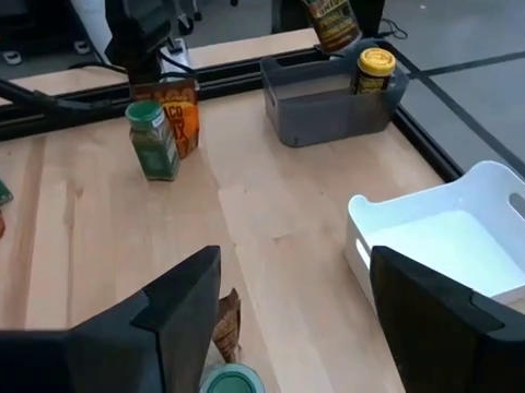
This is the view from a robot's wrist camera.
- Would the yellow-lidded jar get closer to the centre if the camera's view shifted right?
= yes
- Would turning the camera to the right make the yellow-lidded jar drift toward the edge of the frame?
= no
